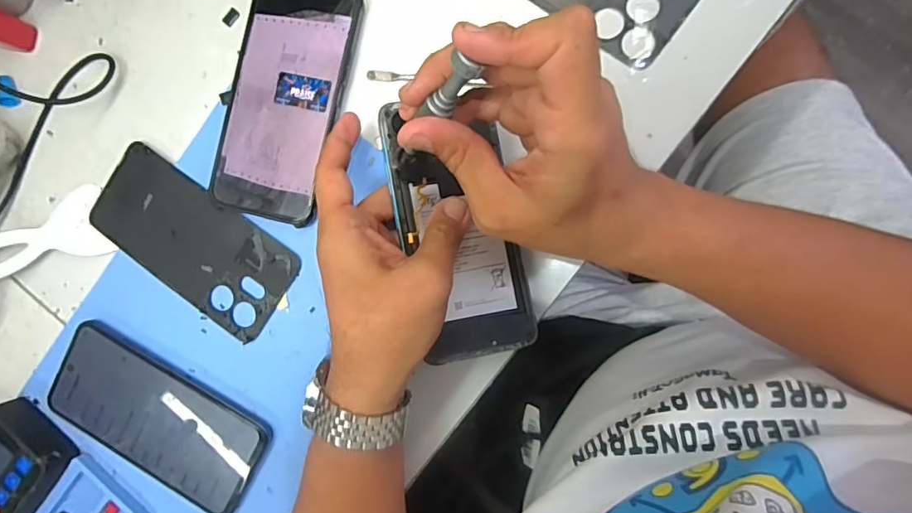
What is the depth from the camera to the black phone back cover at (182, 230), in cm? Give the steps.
Edges: (107, 180), (278, 305)
True size parallel to the image plane ≈ 15.2 cm
Size in pixels = √((278 − 107)² + (305 − 180)²) = 212 px
Focal length ≈ 520 px
Distance from the camera = focal length × true size ÷ size in pixels = 520 × 15.2 ÷ 212 = 37.3 cm
